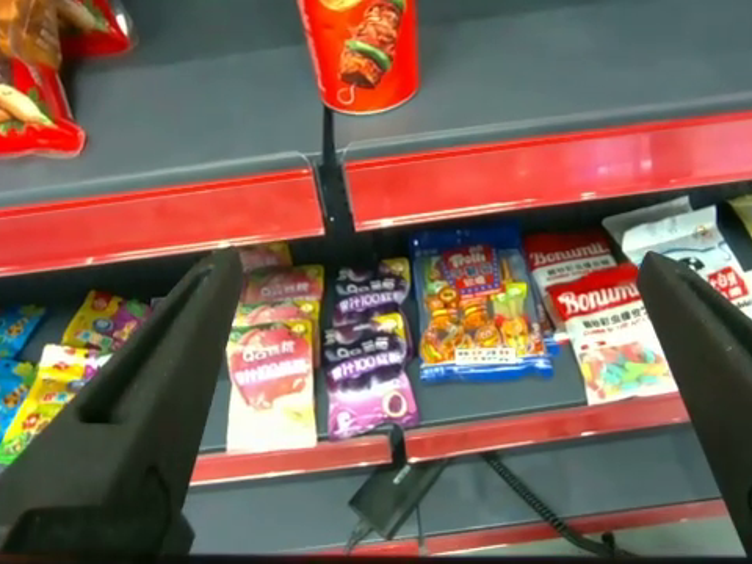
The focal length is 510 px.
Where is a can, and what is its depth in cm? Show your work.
Location: (359, 30)
Endpoints: (312, 57), (417, 57)
Size in pixels = 417 - 312 = 105 px
Real size ≈ 6.2 cm
Depth = focal length * real size / size in pixels = 510 * 6.2 / 105 = 30.1 cm
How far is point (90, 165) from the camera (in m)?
0.312
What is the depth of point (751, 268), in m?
0.717
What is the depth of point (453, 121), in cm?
29.6
